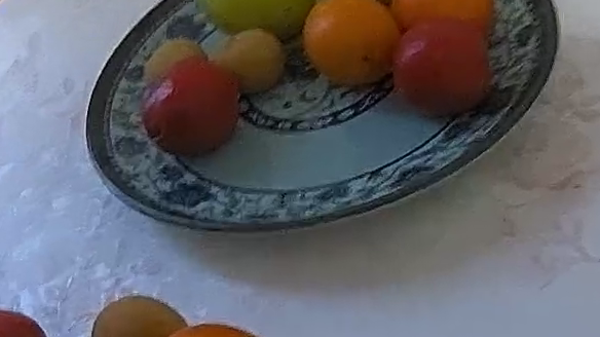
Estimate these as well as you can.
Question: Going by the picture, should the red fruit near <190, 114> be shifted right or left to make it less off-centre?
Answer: Right

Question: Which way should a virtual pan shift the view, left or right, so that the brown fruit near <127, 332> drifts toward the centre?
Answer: Left

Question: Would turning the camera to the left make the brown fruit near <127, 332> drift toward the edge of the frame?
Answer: No

